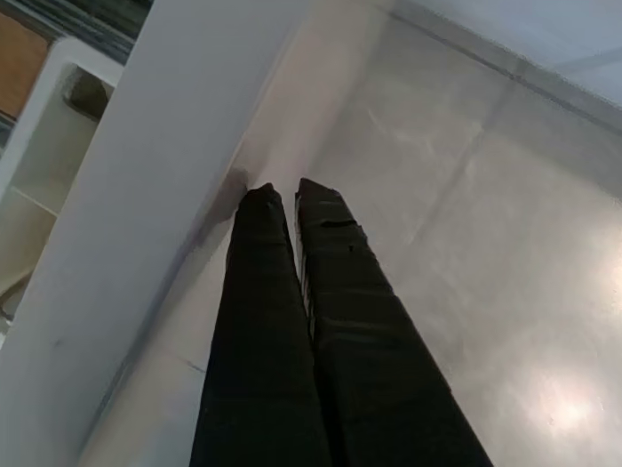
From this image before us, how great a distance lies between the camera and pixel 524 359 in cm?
85.5

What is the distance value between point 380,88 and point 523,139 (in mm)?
198

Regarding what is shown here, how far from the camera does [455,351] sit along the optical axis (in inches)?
33.75

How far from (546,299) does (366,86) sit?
38.2cm

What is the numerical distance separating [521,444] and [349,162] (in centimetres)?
48.2

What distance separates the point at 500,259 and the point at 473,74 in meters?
0.252

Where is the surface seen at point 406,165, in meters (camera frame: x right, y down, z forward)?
(0.126, -0.092, 0.806)

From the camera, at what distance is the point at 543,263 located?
82.6cm

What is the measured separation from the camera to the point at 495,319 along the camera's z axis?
2.772 ft

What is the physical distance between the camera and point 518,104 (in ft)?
2.572

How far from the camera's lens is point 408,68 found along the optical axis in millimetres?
780

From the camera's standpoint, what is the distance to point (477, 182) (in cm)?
80.7

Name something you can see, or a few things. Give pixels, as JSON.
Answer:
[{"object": "white utensil caddy", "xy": [35, 197]}]

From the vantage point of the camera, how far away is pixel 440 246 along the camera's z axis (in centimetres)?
82.7

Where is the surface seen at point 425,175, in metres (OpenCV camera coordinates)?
(0.151, -0.078, 0.808)
